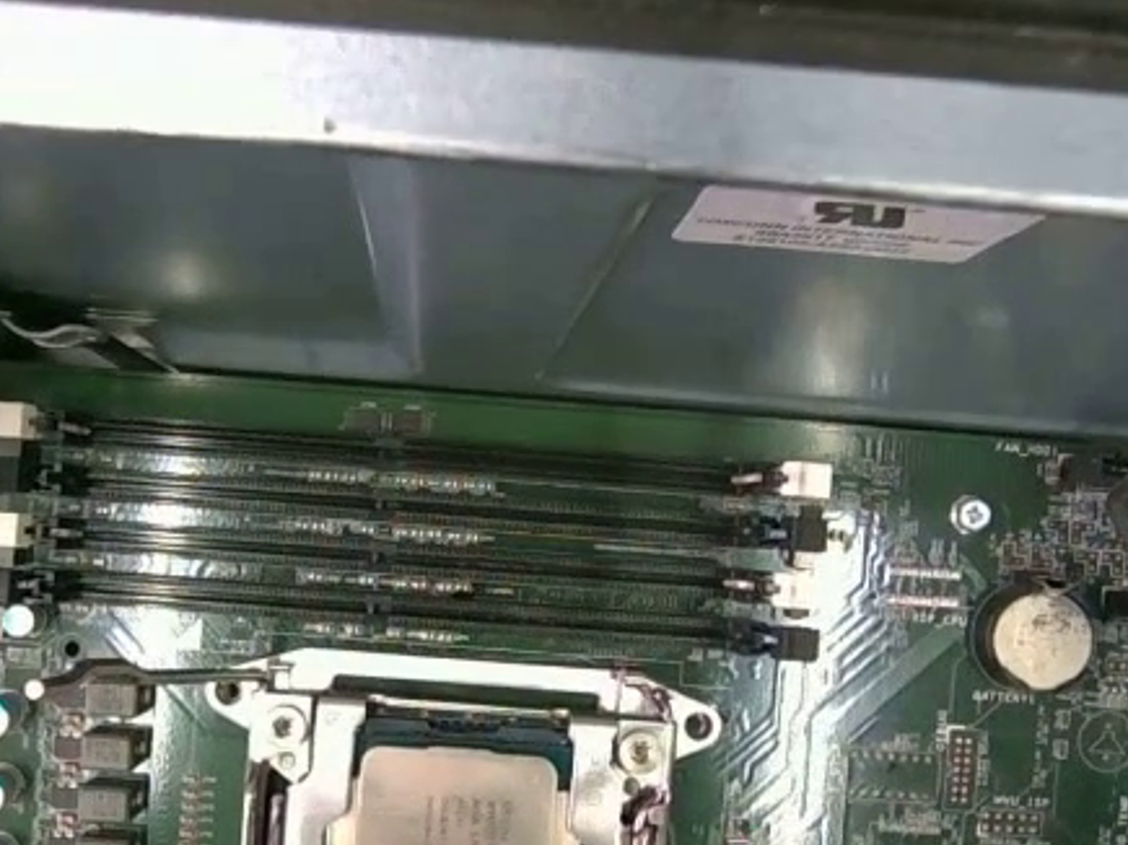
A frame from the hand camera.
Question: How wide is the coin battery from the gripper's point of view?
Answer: 0.9 in

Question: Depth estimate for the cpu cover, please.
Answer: 7.9 in

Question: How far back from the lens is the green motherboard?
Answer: 8.2 in

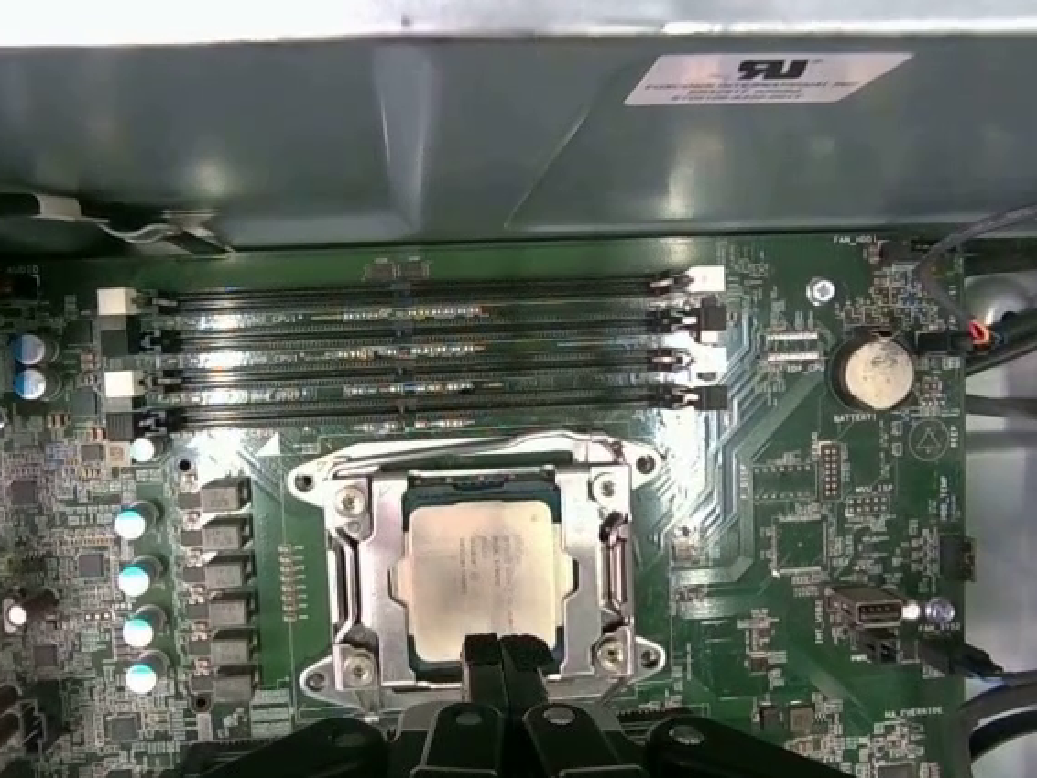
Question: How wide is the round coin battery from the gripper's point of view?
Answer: 0.9 in

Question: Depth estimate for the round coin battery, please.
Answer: 7.9 in

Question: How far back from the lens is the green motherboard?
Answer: 8.2 in

